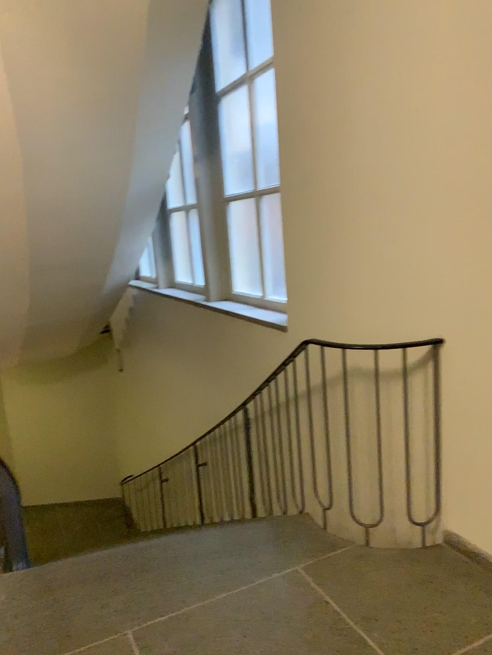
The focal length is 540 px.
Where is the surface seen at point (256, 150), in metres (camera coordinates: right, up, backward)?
(0.09, 1.31, -4.22)

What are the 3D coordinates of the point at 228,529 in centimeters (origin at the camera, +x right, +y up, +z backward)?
(-8, -102, -265)

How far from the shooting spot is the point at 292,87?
10.0ft

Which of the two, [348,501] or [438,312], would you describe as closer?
[438,312]

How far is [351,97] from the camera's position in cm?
260

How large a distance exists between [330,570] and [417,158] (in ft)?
5.71

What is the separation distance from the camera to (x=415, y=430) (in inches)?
98.3

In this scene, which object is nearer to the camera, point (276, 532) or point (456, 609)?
point (456, 609)

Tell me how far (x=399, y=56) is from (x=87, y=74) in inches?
73.6

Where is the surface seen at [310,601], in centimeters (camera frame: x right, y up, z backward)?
(25, -107, -207)

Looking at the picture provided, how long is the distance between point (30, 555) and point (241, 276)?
3.01 meters

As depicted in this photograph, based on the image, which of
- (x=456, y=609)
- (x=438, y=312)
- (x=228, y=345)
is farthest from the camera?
(x=228, y=345)

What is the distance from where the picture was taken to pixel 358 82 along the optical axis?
2.53 meters

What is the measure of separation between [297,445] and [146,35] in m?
2.49

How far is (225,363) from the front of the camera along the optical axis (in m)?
4.59

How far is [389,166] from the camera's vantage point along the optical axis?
242 cm

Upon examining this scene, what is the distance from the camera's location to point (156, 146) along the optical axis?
4082 millimetres

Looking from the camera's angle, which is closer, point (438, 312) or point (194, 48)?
point (438, 312)

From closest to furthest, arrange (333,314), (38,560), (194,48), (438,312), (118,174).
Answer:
(438,312), (38,560), (333,314), (194,48), (118,174)

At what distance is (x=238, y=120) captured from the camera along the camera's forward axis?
4395 millimetres

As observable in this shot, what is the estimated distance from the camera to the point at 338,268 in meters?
2.90

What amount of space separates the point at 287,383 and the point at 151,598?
1671mm

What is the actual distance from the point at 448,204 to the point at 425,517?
141 cm
